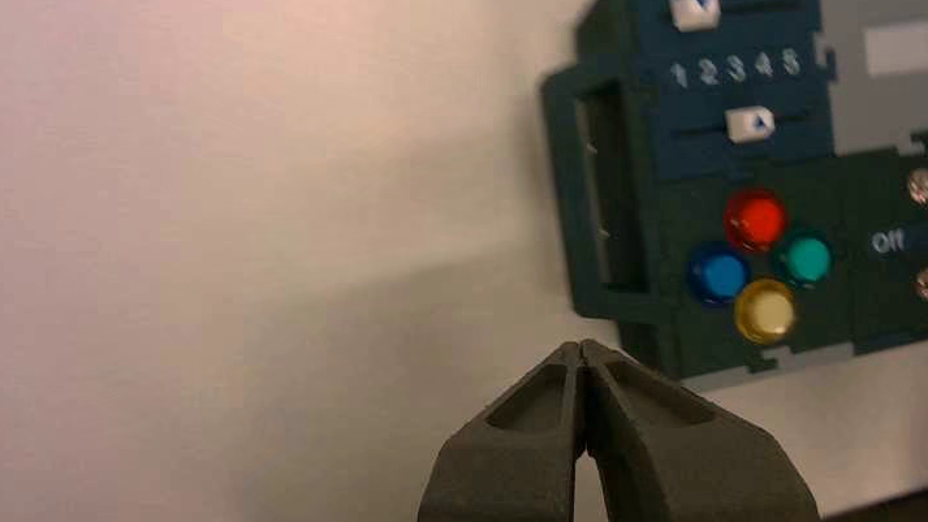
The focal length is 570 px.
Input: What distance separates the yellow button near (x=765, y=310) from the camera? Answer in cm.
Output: ~28.3 cm.
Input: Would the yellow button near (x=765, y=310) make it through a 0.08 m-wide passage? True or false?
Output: True.
